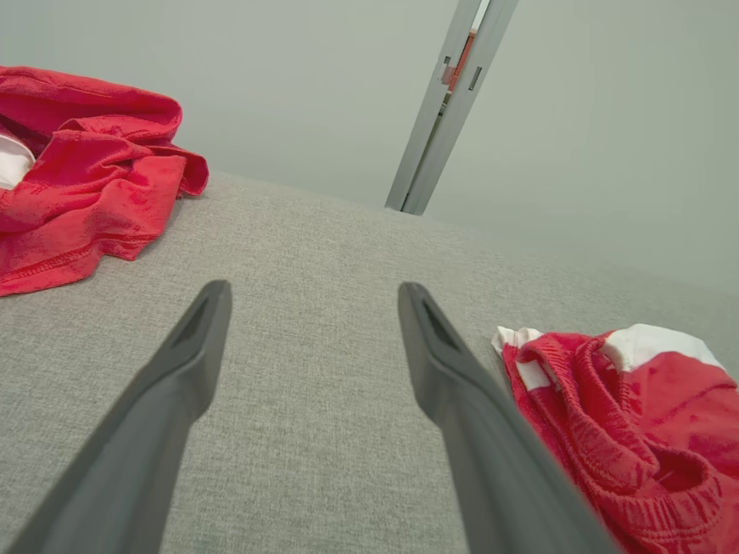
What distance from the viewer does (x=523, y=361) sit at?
260 mm

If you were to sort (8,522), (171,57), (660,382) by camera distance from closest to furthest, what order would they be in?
1. (8,522)
2. (660,382)
3. (171,57)

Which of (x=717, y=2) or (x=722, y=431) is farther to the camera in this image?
(x=717, y=2)

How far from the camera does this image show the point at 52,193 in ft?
0.759

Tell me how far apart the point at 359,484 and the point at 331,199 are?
304 mm

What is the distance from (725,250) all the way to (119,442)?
109.8 centimetres

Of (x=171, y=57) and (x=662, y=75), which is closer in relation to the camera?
(x=171, y=57)

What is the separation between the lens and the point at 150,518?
0.189 ft

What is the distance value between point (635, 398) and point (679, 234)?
0.748 meters

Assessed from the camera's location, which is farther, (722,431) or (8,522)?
(722,431)

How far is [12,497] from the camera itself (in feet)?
0.442

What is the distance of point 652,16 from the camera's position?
636 millimetres

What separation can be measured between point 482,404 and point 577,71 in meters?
0.743

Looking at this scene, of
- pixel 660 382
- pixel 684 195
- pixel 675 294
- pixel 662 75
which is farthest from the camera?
pixel 684 195

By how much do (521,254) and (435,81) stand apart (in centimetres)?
35.2

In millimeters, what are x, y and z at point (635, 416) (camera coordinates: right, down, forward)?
(145, 77, 250)

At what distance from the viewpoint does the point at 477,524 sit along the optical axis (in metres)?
0.067

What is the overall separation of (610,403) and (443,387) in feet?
0.605

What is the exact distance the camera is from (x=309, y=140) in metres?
0.688

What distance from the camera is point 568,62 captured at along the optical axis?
663 mm

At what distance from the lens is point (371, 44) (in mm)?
615

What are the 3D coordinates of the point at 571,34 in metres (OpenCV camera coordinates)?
(0.291, -0.354, 0.640)

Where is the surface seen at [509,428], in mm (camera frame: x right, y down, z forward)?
(22, 25, 72)
